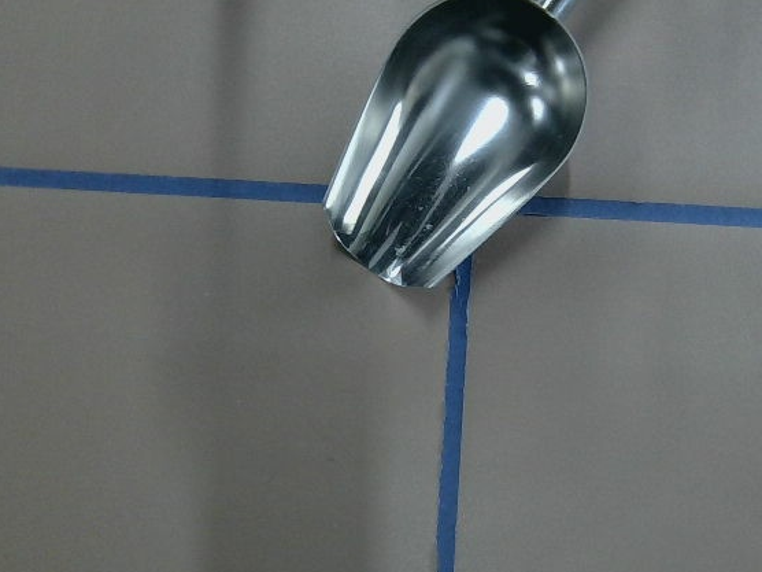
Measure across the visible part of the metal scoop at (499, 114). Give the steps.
True size: about 9.8 cm
Opposite edges: (385, 62), (572, 147)
Apparent size = sqrt((572 - 385)^2 + (147 - 62)^2) = 205 px
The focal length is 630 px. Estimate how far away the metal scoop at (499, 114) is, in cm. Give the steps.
Distance = focal length * true size / apparent size = 630 * 9.8 / 205 = 30.1 cm
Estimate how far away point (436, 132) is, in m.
0.314
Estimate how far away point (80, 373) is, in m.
0.335
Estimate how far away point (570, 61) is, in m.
0.292
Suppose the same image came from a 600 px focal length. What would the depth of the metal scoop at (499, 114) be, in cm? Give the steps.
Distance = focal length * true size / apparent size = 600 * 9.8 / 205 = 28.7 cm
